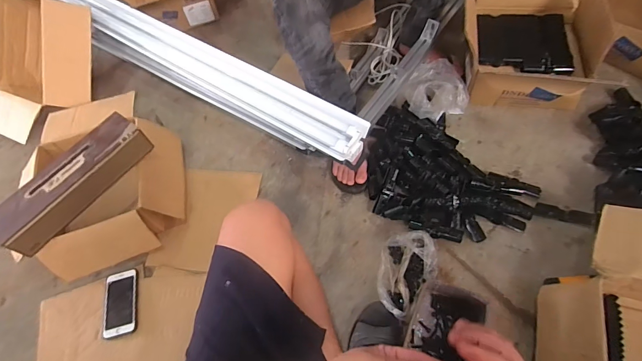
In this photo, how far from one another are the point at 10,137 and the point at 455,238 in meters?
1.400

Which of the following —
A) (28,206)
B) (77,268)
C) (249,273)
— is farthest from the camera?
(77,268)

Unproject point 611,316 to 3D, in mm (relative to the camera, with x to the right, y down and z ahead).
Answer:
(636, 298, 792)

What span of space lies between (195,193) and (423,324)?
68.7cm

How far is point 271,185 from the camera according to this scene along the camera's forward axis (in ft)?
3.418

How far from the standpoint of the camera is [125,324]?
87.1 centimetres

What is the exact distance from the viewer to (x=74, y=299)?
0.929m

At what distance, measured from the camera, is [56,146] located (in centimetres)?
101.8

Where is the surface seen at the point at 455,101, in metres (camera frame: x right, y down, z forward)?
(0.406, -0.239, 1.098)

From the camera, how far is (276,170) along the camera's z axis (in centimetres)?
107.0

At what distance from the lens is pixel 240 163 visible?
1.088 m

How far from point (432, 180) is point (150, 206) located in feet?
2.425

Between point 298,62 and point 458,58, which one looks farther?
point 458,58

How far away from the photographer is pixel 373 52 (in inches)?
47.66

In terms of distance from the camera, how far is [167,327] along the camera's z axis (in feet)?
2.876

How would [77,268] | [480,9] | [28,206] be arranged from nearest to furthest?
[28,206] < [77,268] < [480,9]

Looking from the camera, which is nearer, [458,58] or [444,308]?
[444,308]

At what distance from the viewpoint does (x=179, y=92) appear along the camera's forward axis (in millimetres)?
1254

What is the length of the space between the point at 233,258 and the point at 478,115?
0.884 m

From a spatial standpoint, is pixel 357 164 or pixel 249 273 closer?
pixel 249 273

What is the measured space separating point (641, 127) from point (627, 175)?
17.2 centimetres

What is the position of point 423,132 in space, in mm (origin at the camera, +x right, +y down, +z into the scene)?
(293, -137, 1040)

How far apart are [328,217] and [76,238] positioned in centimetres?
63.9
